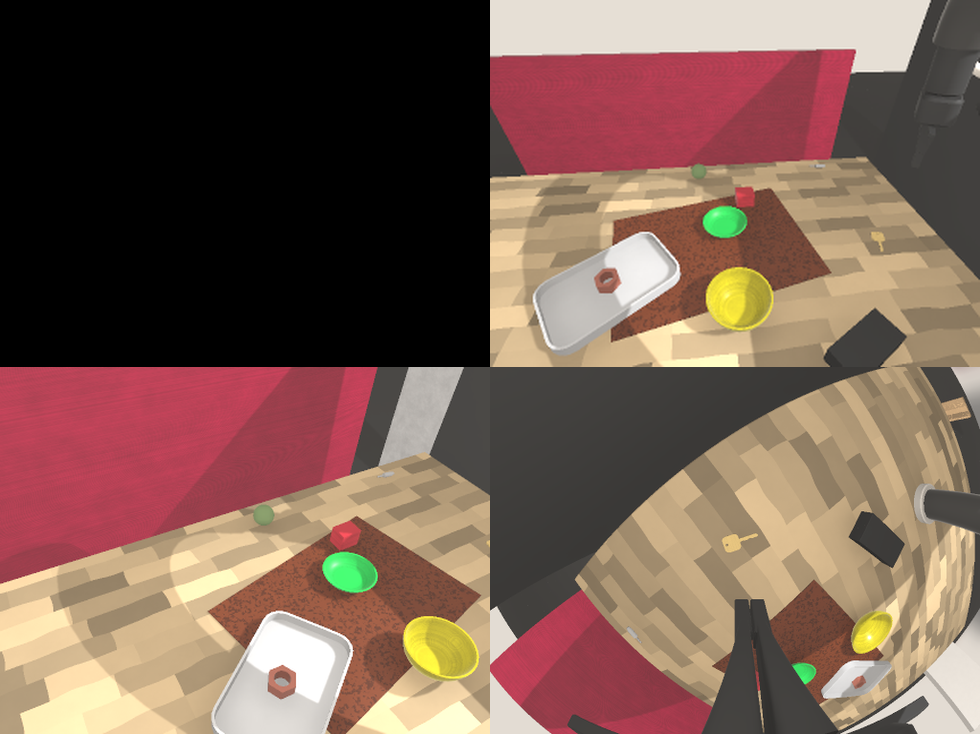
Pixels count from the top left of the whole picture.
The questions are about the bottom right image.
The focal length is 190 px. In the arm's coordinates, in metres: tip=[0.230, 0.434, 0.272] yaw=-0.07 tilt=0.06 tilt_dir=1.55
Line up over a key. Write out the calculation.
Key: pixel (735, 542)
Going straight down, the gripper lands at: (739, 539)
Offset right in the picture ≈ -0.006 m
Offset up in the picture ≈ -0.004 m
Picture right, in the arm's axes = (cos(yaw), sin(yaw)) = (cos(-0.07), sin(-0.07)) = (0.998, -0.070)
Picture up, in the arm's axes = (-sin(yaw), cos(yaw)) = (0.070, 0.998)
Move = offset right * picture right + offset up * picture up = -0.006 * (0.998, -0.070) + (-0.004) * (0.070, 0.998) = (-0.006, -0.004) m
Goal = tip + move = (0.230, 0.434) + (-0.006, -0.004) = (0.224, 0.430) m
Distance to move = sqrt((-0.006)^2 + (-0.004)^2) = 0.007 m
Already lined up (within 0.02 m)? 0.007 < 0.02, so yes
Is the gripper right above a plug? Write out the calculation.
Plug: pixel (633, 632)
Going straight down, the gripper lands at: (739, 539)
Offset right in the picture ≈ -0.216 m
Offset up in the picture ≈ -0.198 m
Picture right, in the arm's axes = (cos(yaw), sin(yaw)) = (cos(-0.07), sin(-0.07)) = (0.998, -0.070)
Picture up, in the arm's axes = (-sin(yaw), cos(yaw)) = (0.070, 0.998)
Move = offset right * picture right + offset up * picture up = -0.216 * (0.998, -0.070) + (-0.198) * (0.070, 0.998) = (-0.229, -0.182) m
Goal = tip + move = (0.230, 0.434) + (-0.229, -0.182) = (0.001, 0.252) m
Distance to move = sqrt((-0.229)^2 + (-0.182)^2) = 0.293 m
Lined up (within 0.02 m)? 0.293 >= 0.02, so no
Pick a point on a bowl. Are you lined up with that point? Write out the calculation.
Bowl: pixel (871, 631)
Going straight down, the gripper lands at: (739, 539)
Offset right in the picture ≈ 0.316 m
Offset up in the picture ≈ -0.206 m
Picture right, in the arm's axes = (cos(yaw), sin(yaw)) = (cos(-0.07), sin(-0.07)) = (0.998, -0.070)
Picture up, in the arm's axes = (-sin(yaw), cos(yaw)) = (0.070, 0.998)
Move = offset right * picture right + offset up * picture up = 0.316 * (0.998, -0.070) + (-0.206) * (0.070, 0.998) = (0.301, -0.228) m
Goal = tip + move = (0.230, 0.434) + (0.301, -0.228) = (0.531, 0.206) m
Distance to move = sqrt(0.301^2 + (-0.228)^2) = 0.378 m
Lined up (within 0.02 m)? 0.378 >= 0.02, so no
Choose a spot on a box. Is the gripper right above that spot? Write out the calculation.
Box: pixel (877, 538)
Going straight down, the gripper lands at: (739, 539)
Offset right in the picture ≈ 0.232 m
Offset up in the picture ≈ 0.015 m
Picture right, in the arm's axes = (cos(yaw), sin(yaw)) = (cos(-0.07), sin(-0.07)) = (0.998, -0.070)
Picture up, in the arm's axes = (-sin(yaw), cos(yaw)) = (0.070, 0.998)
Move = offset right * picture right + offset up * picture up = 0.232 * (0.998, -0.070) + 0.015 * (0.070, 0.998) = (0.233, -0.001) m
Goal = tip + move = (0.230, 0.434) + (0.233, -0.001) = (0.463, 0.433) m
Distance to move = sqrt(0.233^2 + (-0.001)^2) = 0.233 m
Lined up (within 0.02 m)? 0.233 >= 0.02, so no
